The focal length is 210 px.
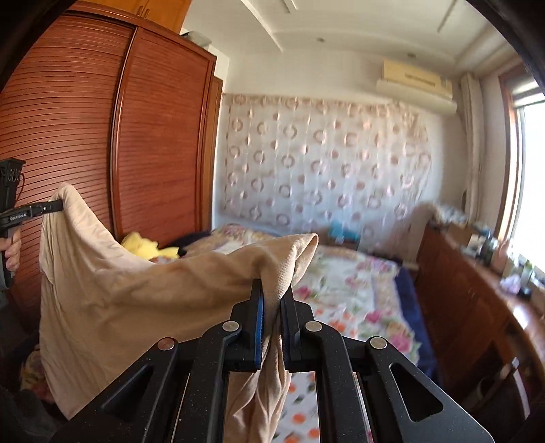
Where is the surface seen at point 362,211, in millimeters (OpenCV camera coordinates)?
(913, -207, 1943)

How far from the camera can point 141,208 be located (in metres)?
1.016

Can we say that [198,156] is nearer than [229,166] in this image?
Yes

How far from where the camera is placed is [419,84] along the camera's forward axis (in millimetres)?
1192

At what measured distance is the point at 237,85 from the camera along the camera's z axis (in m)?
1.980

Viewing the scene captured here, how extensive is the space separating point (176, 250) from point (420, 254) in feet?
6.658

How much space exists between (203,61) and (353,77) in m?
1.427

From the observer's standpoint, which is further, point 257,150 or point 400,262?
point 257,150

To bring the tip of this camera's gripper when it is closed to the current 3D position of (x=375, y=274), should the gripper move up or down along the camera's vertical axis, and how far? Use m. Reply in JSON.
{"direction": "down", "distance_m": 0.226}

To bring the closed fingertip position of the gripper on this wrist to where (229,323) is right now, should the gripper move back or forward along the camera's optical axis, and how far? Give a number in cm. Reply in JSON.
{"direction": "back", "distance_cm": 5.1}

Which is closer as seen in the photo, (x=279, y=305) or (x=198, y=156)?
(x=279, y=305)

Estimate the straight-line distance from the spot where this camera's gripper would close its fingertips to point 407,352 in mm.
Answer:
864

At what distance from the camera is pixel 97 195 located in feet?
2.427

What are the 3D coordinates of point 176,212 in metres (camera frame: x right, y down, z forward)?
(-0.621, -0.136, 1.302)

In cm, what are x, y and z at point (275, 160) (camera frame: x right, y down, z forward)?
(4.9, -74.9, 210.9)

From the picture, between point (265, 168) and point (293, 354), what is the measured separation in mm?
2226

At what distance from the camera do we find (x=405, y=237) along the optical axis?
180.5 centimetres

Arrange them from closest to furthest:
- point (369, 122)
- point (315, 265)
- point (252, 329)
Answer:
point (252, 329) < point (315, 265) < point (369, 122)

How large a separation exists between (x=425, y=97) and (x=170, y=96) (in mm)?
2083

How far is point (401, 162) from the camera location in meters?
1.645

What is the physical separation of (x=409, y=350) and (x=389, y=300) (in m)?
0.348

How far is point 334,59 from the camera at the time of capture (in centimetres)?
155.6

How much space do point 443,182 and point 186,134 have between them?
229.5cm

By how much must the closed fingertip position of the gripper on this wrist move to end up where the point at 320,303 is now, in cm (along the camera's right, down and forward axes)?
(23.2, 29.1, 79.1)

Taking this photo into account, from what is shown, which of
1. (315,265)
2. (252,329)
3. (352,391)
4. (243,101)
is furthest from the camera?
(243,101)

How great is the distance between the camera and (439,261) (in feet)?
4.074

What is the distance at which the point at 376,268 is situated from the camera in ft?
4.118
